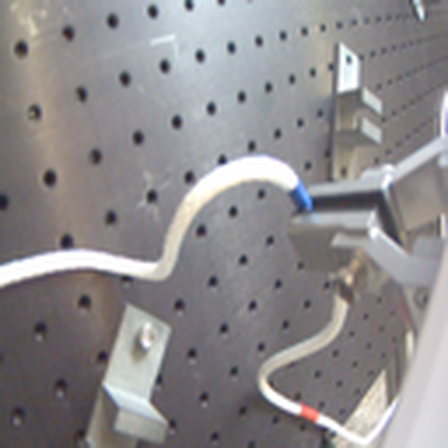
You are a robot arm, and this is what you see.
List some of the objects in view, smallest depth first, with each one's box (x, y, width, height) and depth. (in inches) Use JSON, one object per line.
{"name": "metal bracket", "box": [88, 304, 84, 144], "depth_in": 6.2}
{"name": "metal bracket", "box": [332, 42, 50, 136], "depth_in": 10.7}

